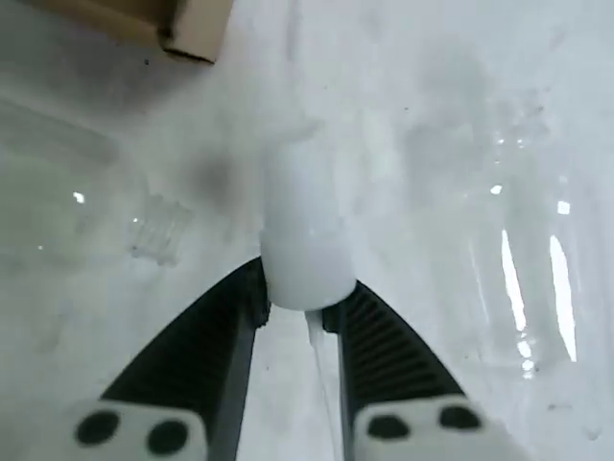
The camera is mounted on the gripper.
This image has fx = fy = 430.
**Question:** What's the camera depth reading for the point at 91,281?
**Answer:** 16.1 cm.

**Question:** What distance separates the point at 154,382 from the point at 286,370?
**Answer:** 9.0 cm.

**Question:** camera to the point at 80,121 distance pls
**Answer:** 14.6 cm.

